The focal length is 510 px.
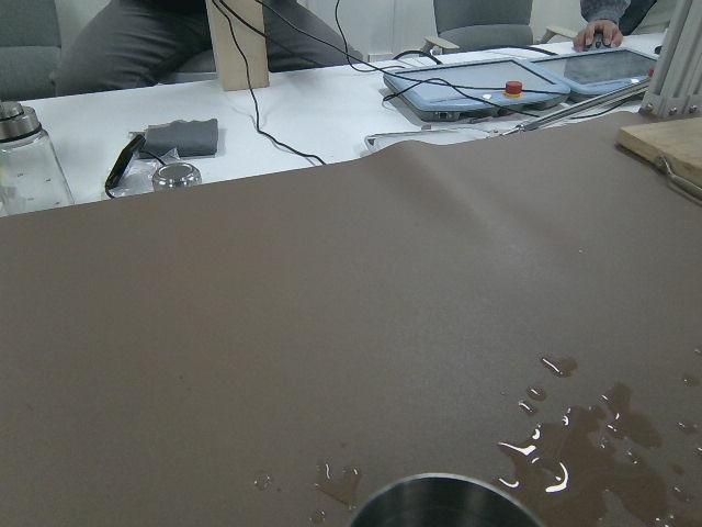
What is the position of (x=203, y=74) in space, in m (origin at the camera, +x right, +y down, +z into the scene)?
(-0.360, -0.468, 1.241)

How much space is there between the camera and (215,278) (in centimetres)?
36.1

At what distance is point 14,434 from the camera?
25.9 centimetres

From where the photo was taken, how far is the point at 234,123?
2.872ft

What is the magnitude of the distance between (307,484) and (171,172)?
18.59 inches

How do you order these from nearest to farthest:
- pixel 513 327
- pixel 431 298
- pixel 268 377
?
pixel 268 377
pixel 513 327
pixel 431 298

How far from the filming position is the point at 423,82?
3.114 feet

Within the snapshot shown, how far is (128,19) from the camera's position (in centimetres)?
113.6

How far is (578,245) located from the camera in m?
0.393

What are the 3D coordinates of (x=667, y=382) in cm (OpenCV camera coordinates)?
(17.7, 6.5, 28.6)

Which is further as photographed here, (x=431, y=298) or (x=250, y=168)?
(x=250, y=168)

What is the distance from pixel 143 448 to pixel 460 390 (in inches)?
6.58

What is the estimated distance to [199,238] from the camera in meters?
0.402

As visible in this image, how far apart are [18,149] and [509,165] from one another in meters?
0.455

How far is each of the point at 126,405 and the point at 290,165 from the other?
0.523 metres

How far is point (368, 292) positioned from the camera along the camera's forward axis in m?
0.349

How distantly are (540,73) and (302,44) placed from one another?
564 millimetres

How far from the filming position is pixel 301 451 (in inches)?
9.88

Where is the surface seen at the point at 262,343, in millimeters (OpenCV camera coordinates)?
(-54, 47, 311)

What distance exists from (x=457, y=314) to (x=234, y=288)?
0.152m

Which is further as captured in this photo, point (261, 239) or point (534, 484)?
point (261, 239)

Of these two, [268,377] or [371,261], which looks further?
[371,261]

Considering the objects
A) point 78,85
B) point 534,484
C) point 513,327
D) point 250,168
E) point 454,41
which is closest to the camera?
point 534,484
